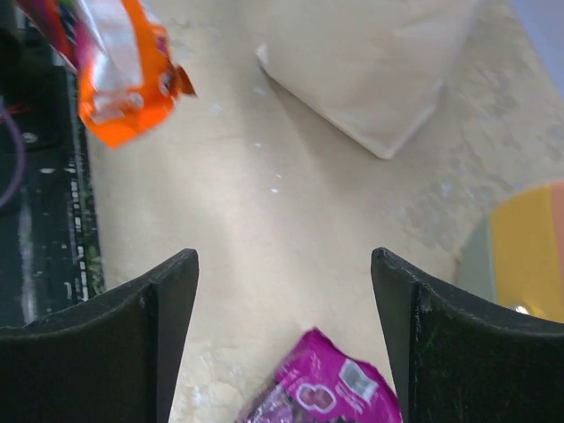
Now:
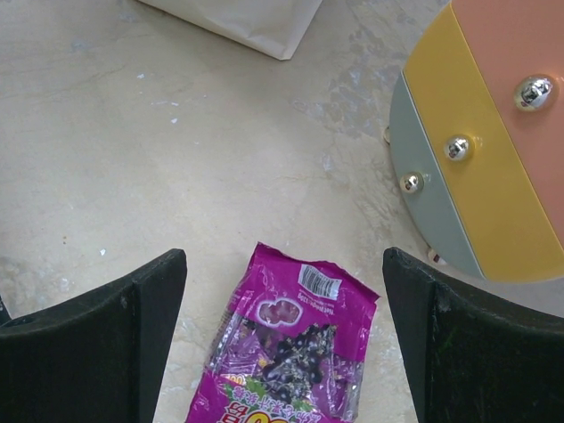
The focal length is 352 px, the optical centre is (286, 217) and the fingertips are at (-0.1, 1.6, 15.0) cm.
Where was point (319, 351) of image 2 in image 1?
out of view
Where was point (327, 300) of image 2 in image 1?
[359, 398]
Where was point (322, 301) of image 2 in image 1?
[355, 397]
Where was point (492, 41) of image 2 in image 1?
out of view
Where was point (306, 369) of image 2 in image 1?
out of view
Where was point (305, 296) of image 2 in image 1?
[341, 389]
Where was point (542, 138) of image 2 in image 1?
out of view
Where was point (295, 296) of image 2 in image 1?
[333, 387]
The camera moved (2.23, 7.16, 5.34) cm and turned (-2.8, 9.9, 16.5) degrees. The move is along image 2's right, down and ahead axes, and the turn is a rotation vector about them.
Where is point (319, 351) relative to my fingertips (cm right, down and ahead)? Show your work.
Match in image 1: out of view, so can't triangulate
Estimated depth ≈ 30.3 cm
Right of the camera = (x − centre x) × depth / focal length = (319 − 286) × 30.3 / 352 = 2.8 cm
Down from the camera = (y − centre y) × depth / focal length = (351 − 217) × 30.3 / 352 = 11.5 cm
Offset = (right, down, depth) − fingertips = (2.8, 11.5, 30.3) − (-0.1, 1.6, 15.0) = (2.9, 9.9, 15.3) cm
If I closed now, would that point be between the fingertips? no
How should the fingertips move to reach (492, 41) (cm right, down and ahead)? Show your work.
Match in image 1: out of view, so can't triangulate
Estimated depth ≈ 24.2 cm
Right of the camera ≈ 14.4 cm
Down from the camera ≈ -12.3 cm
Offset = (right, down, depth) − fingertips = (14.4, -12.3, 24.2) − (-0.1, 1.6, 15.0) = (14.5, -13.9, 9.2) cm
If I closed now, would that point be between the fingertips? no
